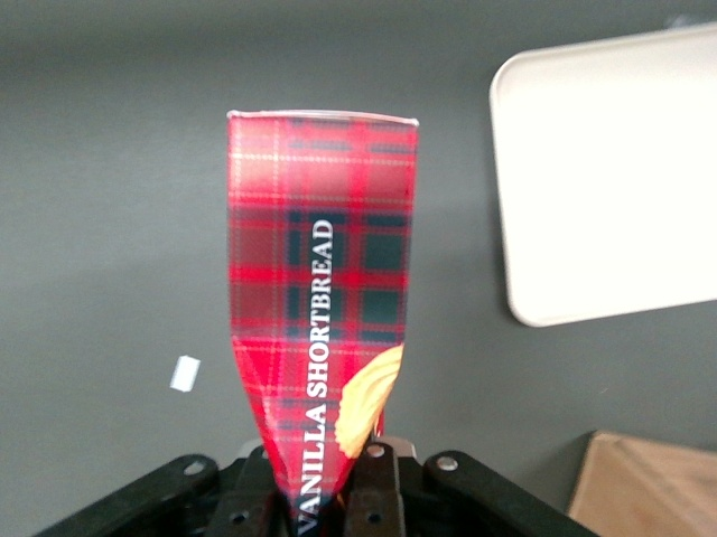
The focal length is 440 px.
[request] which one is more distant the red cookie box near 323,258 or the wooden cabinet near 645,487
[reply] the wooden cabinet
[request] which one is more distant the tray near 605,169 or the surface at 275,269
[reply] the tray near 605,169
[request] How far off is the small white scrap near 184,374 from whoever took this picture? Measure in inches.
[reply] 17.8 in
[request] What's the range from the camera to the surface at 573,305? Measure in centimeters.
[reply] 45.1 cm
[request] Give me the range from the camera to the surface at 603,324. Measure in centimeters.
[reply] 46.0 cm
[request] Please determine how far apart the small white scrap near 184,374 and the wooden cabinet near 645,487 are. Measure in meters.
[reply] 0.456 m
